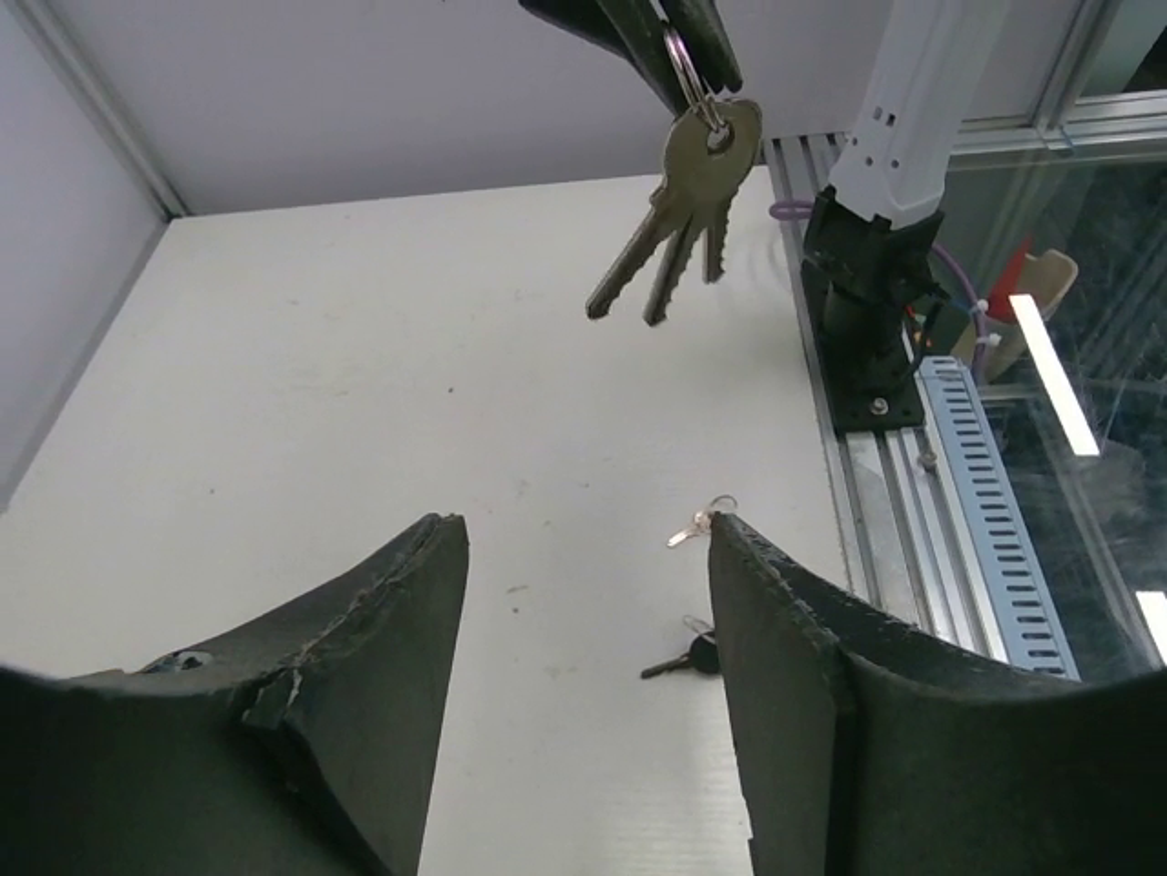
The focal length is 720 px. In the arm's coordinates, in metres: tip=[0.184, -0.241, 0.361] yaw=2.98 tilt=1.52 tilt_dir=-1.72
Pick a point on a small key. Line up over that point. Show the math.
Small key: at (702, 657)
Going straight down, the gripper lands at: (672, 820)
Offset right in the image: about 0.025 m
Offset up in the image: about 0.093 m
Image right, in the arm's axes = (cos(yaw), sin(yaw)) = (cos(2.98), sin(2.98)) = (-0.987, 0.161)
Image up, in the arm's axes = (-sin(yaw), cos(yaw)) = (-0.161, -0.987)
Move = offset right * image right + offset up * image up = 0.025 * (-0.987, 0.161) + 0.093 * (-0.161, -0.987) = (-0.040, -0.088) m
Target = tip + move = (0.184, -0.241) + (-0.040, -0.088) = (0.144, -0.329) m
Length of the move = sqrt((-0.040)^2 + (-0.088)^2) = 0.097 m
Lined up already (within 0.02 m)? 0.097 >= 0.02, so no
